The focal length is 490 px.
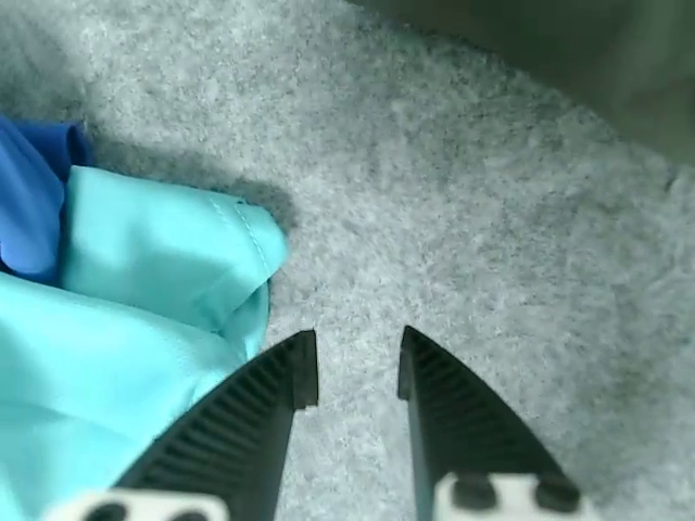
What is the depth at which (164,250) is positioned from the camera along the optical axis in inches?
6.52

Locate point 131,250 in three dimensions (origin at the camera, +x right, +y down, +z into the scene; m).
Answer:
(-0.071, -0.004, 0.162)

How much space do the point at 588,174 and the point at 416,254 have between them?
0.068m

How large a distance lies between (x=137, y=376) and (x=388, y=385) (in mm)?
103

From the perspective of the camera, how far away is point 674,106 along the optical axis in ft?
0.560

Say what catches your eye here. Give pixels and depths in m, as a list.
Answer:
- dark blue shirt (27, 201): 0.145 m
- smooth turquoise shirt (130, 293): 0.160 m

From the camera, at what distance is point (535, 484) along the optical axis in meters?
0.076

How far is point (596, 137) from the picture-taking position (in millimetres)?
175

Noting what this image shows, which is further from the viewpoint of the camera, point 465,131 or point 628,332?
point 628,332

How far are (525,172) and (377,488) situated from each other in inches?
6.00

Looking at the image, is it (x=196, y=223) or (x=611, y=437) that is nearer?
(x=196, y=223)

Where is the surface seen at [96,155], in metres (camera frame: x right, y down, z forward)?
(-0.093, -0.039, 0.183)

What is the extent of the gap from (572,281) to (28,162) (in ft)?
0.633

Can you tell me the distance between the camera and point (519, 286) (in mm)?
193

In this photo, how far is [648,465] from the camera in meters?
0.217

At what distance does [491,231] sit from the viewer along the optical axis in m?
0.187

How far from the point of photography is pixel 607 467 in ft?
0.714

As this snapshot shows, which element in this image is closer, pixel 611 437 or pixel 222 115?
pixel 222 115
